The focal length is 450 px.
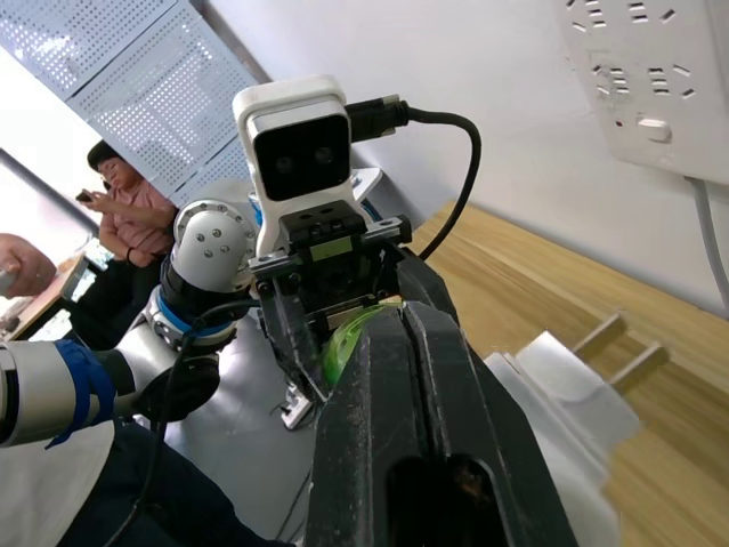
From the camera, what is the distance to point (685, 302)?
0.381 metres

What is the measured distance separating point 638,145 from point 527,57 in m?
0.119

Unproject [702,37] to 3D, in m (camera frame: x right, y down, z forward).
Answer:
(0.143, -0.100, 0.185)

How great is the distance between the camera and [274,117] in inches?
7.06

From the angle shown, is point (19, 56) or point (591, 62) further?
point (19, 56)

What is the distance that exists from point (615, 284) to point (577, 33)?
10.88 inches

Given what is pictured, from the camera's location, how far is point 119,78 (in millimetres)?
1282

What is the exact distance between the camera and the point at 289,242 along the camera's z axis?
19.7cm

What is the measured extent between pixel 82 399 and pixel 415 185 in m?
0.735

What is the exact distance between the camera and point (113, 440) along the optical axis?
0.725 meters

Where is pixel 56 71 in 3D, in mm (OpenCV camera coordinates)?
(-866, -567, 1233)

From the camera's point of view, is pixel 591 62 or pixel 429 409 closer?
pixel 429 409

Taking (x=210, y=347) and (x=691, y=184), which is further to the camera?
(x=210, y=347)

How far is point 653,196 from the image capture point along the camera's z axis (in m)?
0.332

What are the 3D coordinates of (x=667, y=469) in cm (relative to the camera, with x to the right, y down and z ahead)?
(21.1, 13.7, 30.7)

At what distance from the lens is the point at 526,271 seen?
0.523 m

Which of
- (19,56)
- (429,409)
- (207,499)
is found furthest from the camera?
(19,56)

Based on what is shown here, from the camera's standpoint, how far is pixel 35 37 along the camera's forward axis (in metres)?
1.183

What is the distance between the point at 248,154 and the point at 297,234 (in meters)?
0.041

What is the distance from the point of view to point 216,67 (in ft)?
4.407

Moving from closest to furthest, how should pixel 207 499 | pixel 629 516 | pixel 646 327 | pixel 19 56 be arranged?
pixel 629 516, pixel 646 327, pixel 207 499, pixel 19 56

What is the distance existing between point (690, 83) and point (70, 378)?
39.1 cm

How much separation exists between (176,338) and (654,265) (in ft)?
1.351
